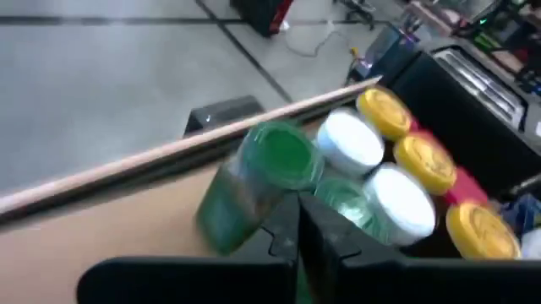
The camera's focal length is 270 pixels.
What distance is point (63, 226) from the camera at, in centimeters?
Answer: 16.7 centimeters
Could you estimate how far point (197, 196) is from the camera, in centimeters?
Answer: 21.6 centimeters
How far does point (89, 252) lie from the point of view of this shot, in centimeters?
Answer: 16.5 centimeters
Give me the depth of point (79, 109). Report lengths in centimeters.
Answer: 115.4 centimeters
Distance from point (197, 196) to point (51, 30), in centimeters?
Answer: 164.6 centimeters
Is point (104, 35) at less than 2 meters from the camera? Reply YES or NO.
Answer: YES
